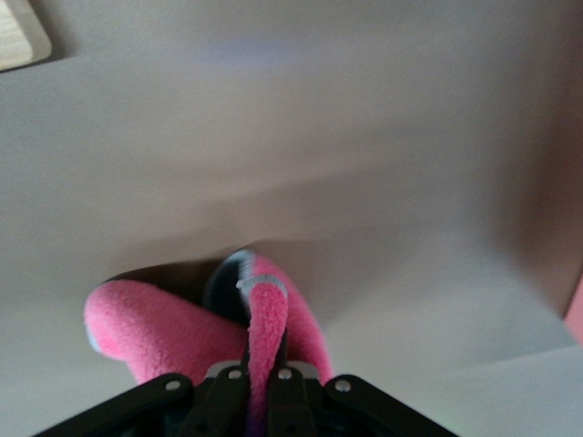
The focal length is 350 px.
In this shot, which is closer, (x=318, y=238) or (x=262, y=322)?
(x=262, y=322)

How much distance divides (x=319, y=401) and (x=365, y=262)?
13.6 cm

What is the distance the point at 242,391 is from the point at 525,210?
8.34 inches

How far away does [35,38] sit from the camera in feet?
0.452

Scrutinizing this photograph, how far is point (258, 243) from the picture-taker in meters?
0.218

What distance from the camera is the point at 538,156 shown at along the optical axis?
20.4cm

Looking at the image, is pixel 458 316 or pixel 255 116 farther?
pixel 458 316

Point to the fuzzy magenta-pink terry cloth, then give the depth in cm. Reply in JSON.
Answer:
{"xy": [155, 329], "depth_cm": 17.9}

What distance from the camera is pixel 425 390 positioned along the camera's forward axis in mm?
343

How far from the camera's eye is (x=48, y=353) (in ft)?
0.829

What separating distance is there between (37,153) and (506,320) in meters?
0.347

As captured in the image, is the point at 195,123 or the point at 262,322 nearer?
the point at 262,322

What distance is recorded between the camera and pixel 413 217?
8.63 inches

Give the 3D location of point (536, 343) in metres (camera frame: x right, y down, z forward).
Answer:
(0.221, 0.113, 0.318)

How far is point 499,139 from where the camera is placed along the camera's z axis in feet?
0.640

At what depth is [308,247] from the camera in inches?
8.80

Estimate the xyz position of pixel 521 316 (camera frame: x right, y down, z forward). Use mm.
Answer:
(190, 81, 292)
